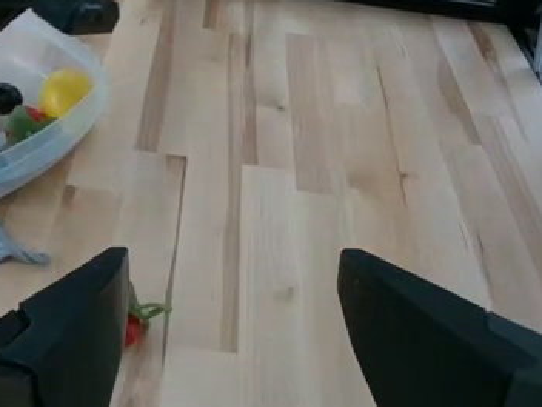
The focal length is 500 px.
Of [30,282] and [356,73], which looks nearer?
[30,282]

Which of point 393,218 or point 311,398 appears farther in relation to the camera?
point 393,218

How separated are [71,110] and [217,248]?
0.147 metres

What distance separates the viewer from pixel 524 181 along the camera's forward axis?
49.1cm

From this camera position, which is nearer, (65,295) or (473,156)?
(65,295)

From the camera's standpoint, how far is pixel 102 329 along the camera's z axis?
0.081 metres

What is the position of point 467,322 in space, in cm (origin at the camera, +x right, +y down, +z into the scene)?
(2.7, 1.7, 7.6)

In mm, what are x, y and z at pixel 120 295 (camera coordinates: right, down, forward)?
(-28, 17, 91)

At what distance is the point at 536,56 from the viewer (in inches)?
23.92

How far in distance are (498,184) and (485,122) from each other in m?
0.084

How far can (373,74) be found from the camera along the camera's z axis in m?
0.542

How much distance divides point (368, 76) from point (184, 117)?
8.34 inches

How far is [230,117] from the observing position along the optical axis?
452mm

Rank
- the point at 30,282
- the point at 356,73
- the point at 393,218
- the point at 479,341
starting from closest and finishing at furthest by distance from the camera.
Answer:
the point at 479,341 → the point at 30,282 → the point at 393,218 → the point at 356,73

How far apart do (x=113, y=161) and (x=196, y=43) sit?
0.184m

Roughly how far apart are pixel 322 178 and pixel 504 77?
29.1cm

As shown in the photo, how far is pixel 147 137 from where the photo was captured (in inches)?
16.25

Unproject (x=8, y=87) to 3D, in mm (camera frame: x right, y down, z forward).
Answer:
(-212, -94, 373)

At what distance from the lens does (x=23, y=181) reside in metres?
0.325

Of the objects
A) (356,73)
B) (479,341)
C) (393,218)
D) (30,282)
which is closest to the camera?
(479,341)

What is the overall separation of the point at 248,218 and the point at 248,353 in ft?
0.349

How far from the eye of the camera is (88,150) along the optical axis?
1.276 ft

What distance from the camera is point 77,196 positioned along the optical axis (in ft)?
1.182
